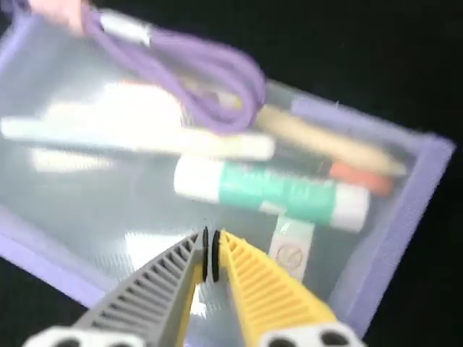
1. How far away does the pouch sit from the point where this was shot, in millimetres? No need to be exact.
148 millimeters.
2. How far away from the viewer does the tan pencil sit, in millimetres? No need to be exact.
166 millimeters.
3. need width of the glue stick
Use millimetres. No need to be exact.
22 millimeters.
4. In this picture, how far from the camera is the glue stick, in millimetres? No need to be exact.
165 millimeters.
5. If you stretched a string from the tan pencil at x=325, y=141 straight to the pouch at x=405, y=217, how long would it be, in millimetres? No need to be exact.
50 millimeters.
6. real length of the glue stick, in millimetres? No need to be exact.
99 millimeters.
